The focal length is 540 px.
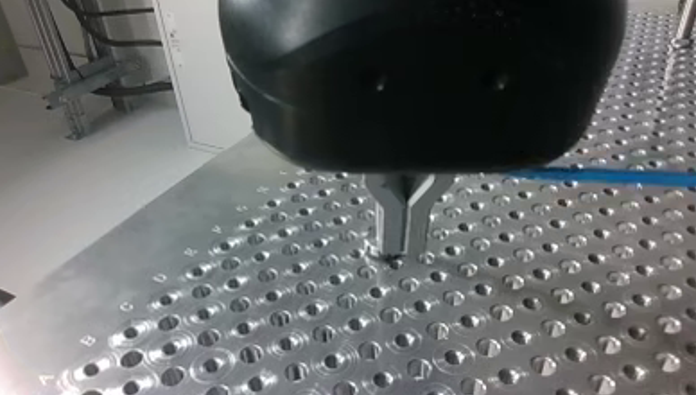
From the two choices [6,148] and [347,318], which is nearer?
[347,318]

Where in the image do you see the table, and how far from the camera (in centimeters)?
[246, 338], 21.5 centimeters

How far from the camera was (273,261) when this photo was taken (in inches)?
9.95

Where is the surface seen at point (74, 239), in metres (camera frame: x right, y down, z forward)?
(-0.710, 0.110, 1.438)

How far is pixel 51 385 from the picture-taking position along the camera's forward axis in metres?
0.20

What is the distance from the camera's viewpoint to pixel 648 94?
0.39m

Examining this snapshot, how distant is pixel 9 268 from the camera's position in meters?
1.36

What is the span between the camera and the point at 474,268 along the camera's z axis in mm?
244

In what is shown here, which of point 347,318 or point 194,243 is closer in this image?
point 347,318

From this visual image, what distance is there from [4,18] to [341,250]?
8.501 feet

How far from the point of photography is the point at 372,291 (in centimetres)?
23.4

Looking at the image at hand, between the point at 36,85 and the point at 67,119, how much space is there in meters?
0.62

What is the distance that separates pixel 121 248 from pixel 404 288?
0.451 feet

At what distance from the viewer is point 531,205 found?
0.920 feet

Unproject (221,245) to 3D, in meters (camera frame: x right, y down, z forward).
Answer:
(-0.061, 0.023, 0.265)

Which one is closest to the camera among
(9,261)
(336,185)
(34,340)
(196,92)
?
(34,340)

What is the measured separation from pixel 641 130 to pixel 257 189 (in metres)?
0.24

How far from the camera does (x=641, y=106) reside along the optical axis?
37.1cm
